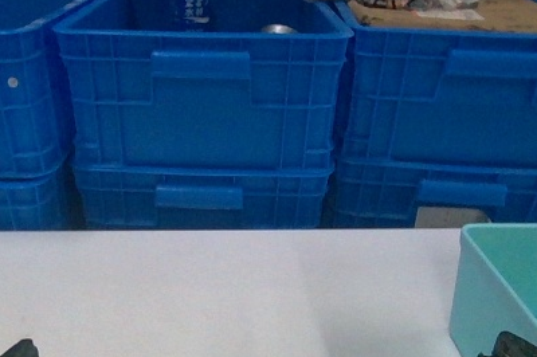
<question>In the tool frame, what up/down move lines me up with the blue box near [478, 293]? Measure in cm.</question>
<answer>17.9 centimeters down</answer>
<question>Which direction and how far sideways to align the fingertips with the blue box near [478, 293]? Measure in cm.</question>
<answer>18.5 centimeters right</answer>
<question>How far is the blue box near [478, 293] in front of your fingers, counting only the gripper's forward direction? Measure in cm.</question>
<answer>24.3 centimeters</answer>
